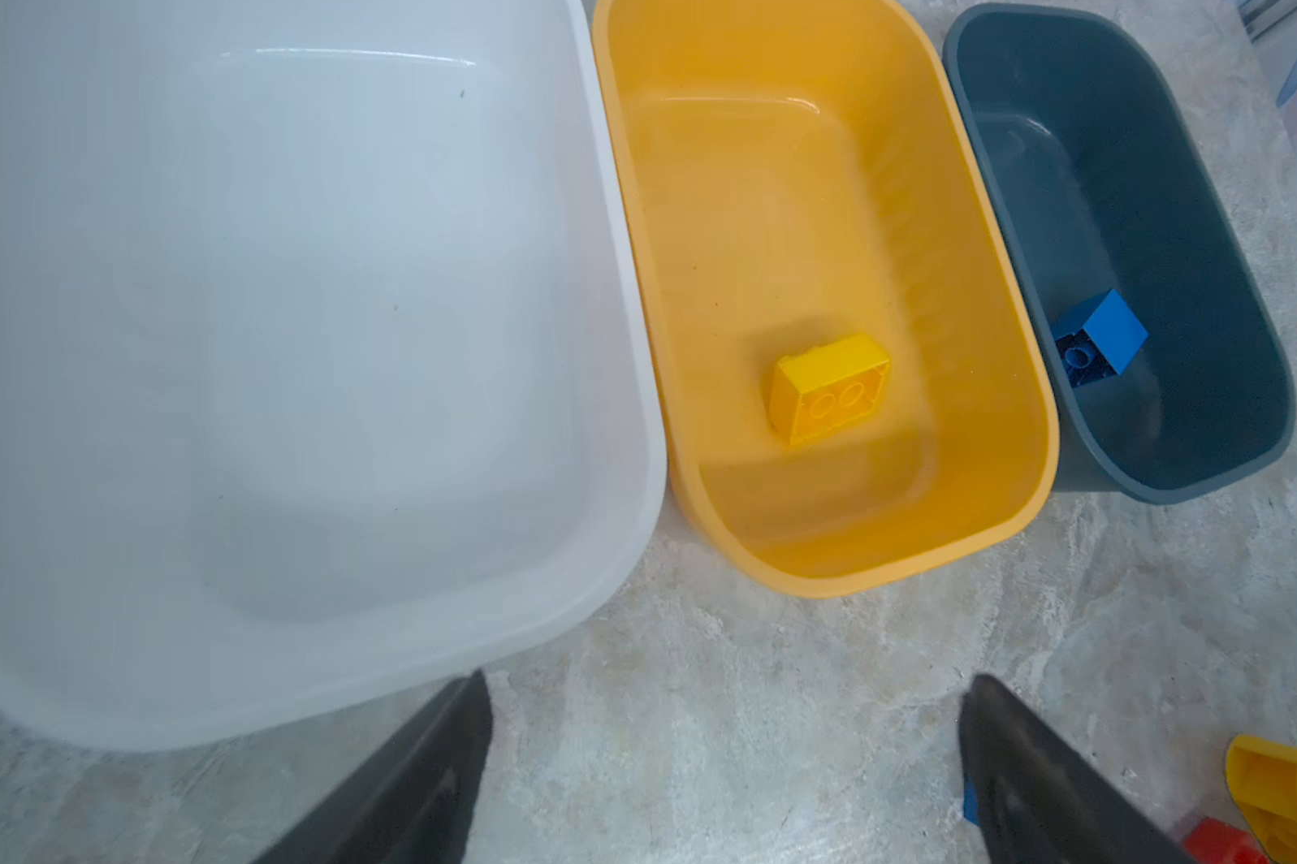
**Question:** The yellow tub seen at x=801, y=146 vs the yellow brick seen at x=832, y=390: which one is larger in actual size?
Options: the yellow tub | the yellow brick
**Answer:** the yellow tub

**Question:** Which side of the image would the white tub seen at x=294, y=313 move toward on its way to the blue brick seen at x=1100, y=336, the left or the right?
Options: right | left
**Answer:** right

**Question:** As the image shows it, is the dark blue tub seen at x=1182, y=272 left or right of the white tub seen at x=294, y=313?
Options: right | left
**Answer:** right

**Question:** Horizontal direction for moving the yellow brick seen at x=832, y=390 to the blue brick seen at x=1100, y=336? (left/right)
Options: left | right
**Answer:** right

